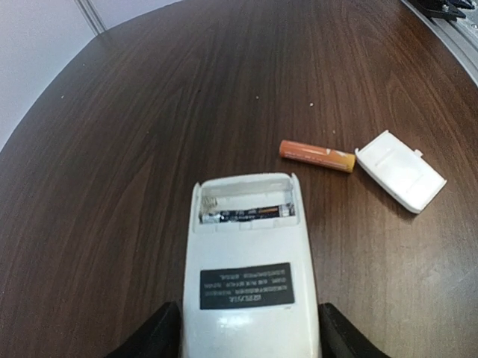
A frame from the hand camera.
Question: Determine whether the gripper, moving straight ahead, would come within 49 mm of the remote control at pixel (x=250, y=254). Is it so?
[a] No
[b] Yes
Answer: [b] Yes

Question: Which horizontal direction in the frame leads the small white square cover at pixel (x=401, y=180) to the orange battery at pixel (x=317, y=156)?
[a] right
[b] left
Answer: [b] left

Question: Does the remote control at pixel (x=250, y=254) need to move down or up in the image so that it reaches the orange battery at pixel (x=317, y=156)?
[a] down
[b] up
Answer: [b] up

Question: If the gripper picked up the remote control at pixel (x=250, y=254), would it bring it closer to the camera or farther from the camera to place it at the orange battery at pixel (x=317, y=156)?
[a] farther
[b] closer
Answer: [a] farther

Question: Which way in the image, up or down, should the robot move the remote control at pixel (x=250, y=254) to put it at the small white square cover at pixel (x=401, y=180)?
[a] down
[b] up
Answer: [b] up

